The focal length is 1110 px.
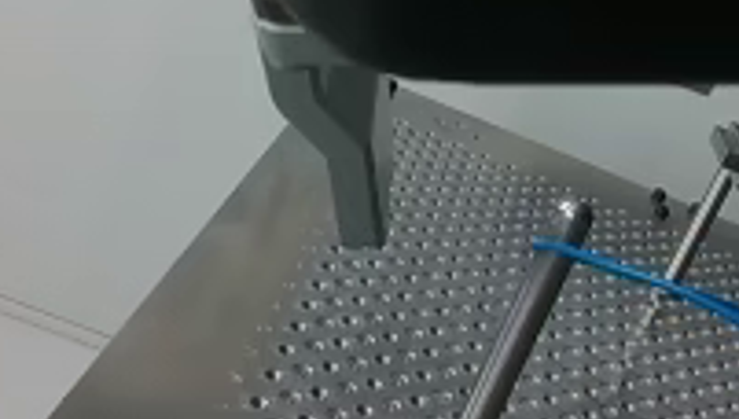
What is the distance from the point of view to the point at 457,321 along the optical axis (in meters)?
0.550

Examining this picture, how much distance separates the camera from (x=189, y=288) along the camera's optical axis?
500mm

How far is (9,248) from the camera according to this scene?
1.464 meters

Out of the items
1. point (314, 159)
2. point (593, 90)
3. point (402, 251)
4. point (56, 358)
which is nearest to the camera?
point (402, 251)

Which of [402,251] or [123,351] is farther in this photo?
[402,251]

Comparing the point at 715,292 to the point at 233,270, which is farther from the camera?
the point at 715,292

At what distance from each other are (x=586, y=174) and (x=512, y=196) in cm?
10.4

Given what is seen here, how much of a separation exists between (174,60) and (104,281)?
0.313m

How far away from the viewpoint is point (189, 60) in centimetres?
131.8

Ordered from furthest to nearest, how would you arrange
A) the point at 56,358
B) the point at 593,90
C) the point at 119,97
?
1. the point at 56,358
2. the point at 119,97
3. the point at 593,90

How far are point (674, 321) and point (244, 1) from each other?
0.779 meters

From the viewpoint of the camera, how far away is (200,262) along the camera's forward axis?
52.0cm

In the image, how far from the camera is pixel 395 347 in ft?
1.680

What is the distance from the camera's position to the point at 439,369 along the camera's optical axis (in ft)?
1.668

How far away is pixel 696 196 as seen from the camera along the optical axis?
4.142ft

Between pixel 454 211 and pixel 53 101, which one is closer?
pixel 454 211

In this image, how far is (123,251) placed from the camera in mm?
1436

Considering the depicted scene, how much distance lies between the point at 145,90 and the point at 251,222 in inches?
32.13

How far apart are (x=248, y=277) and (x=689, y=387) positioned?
0.764 feet

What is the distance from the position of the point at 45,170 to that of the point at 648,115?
0.728 metres

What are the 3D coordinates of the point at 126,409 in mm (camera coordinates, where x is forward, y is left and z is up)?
(421, 87, -72)

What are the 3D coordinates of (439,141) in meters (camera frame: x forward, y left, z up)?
(0.742, -0.046, 0.045)

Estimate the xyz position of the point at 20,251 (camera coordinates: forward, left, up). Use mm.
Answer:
(1463, 432, -51)
